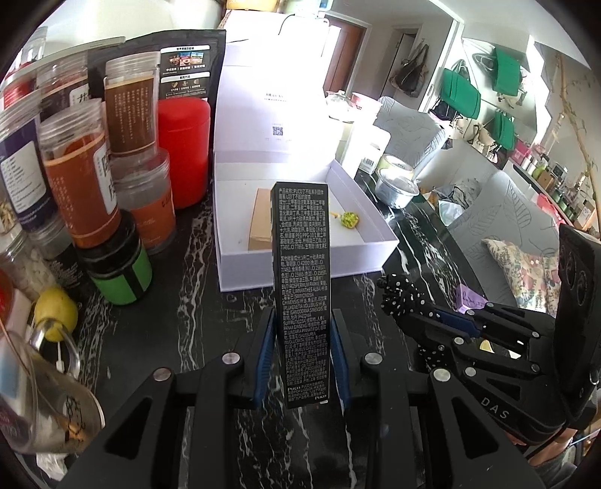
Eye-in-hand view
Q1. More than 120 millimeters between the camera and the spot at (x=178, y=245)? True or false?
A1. True.

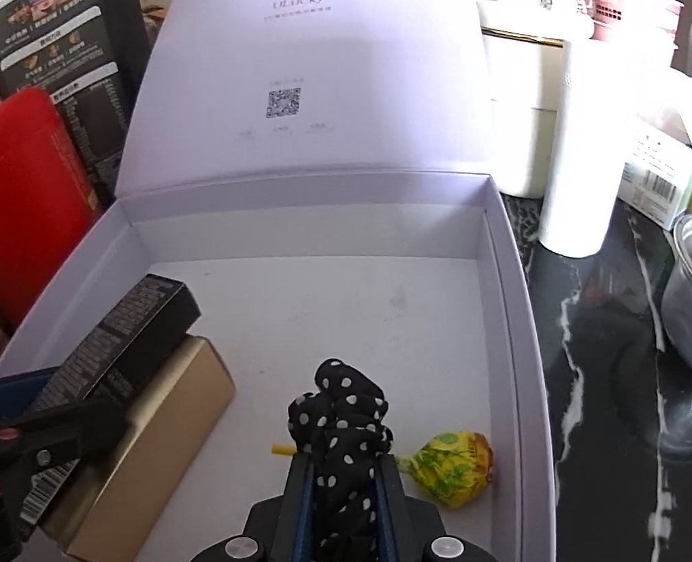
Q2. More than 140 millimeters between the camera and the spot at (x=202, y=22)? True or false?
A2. True.

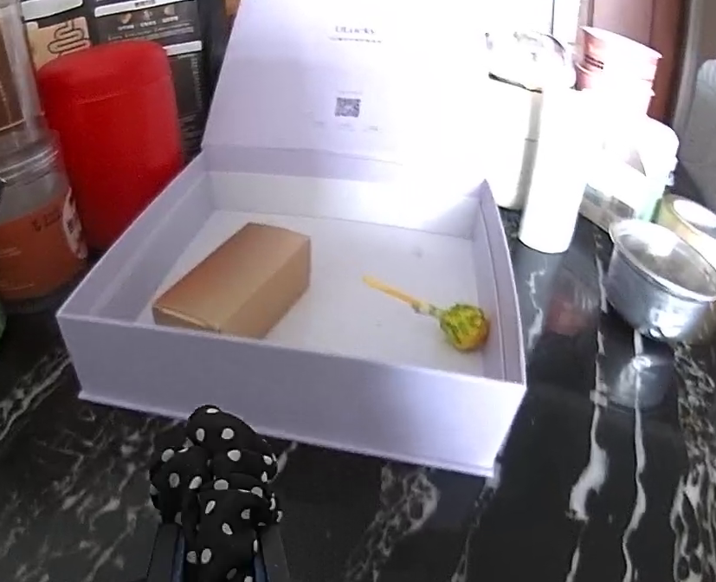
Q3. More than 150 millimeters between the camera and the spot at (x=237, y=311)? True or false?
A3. True.

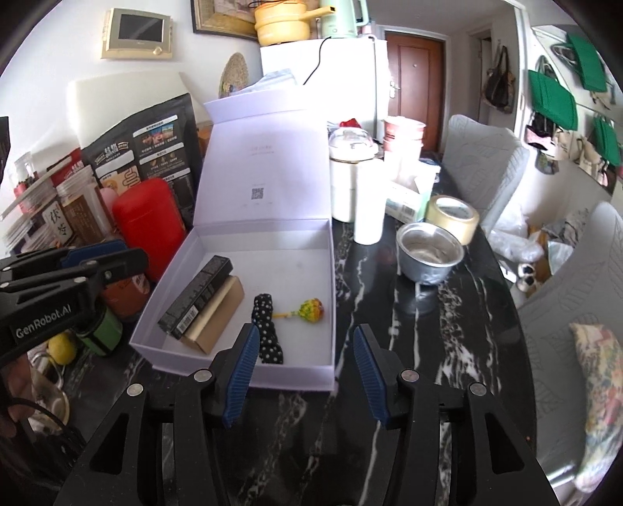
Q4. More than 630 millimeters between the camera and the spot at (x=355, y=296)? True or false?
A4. False.

